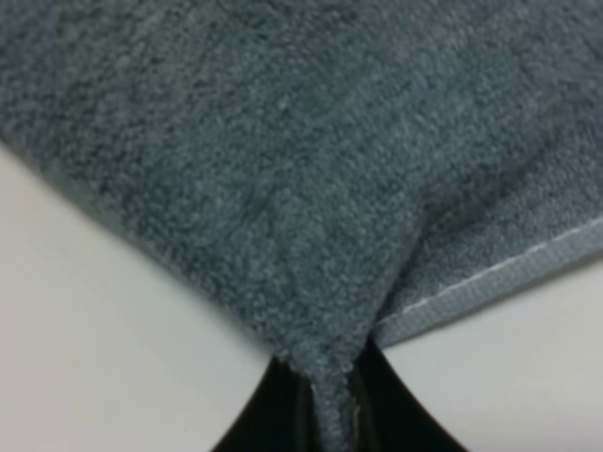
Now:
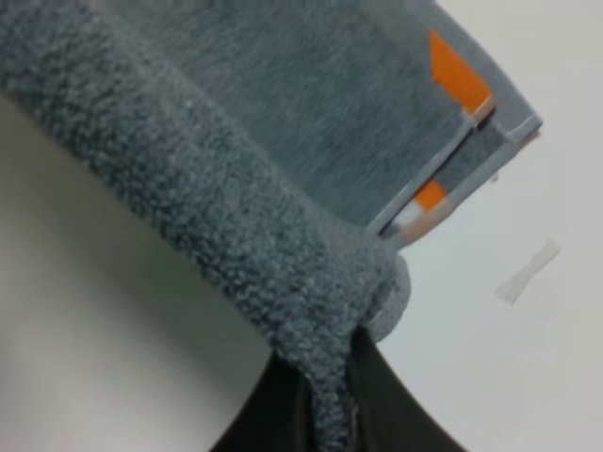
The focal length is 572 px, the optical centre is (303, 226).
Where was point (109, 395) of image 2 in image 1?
out of view
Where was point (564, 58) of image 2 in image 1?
out of view
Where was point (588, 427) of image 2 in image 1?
out of view
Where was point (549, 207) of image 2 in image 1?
out of view
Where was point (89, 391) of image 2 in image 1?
out of view
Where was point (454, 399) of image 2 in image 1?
out of view
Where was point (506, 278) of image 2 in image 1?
out of view
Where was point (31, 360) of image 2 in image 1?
out of view
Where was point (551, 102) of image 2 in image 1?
out of view
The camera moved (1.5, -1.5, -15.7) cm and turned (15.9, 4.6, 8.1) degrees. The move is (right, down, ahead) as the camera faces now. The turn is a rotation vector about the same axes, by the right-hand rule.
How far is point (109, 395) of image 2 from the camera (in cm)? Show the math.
Same point in image 1: out of view, so can't triangulate
Depth by eye ≈ 26.3 cm
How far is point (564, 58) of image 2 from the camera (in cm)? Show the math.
Same point in image 1: out of view, so can't triangulate
Depth by eye ≈ 31.7 cm
